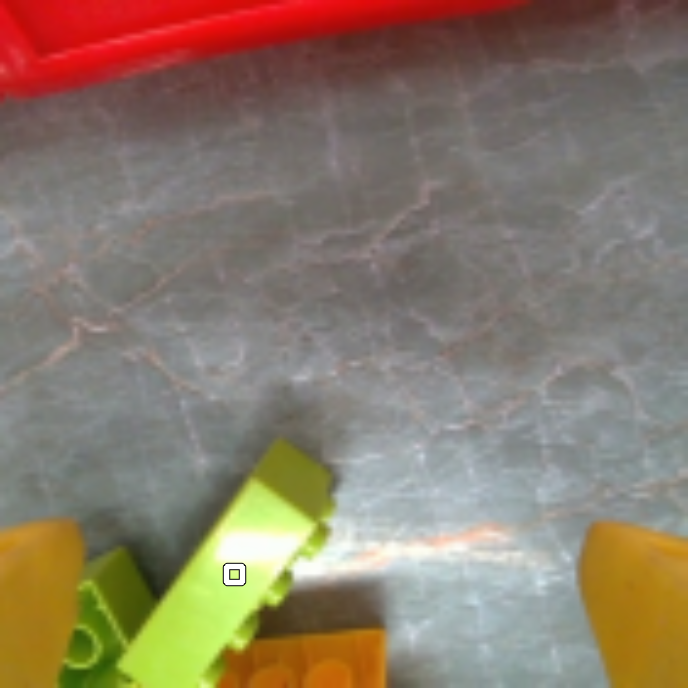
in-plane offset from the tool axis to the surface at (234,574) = left 2.4 cm / down 3.5 cm
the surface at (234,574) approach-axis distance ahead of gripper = 2.6 cm
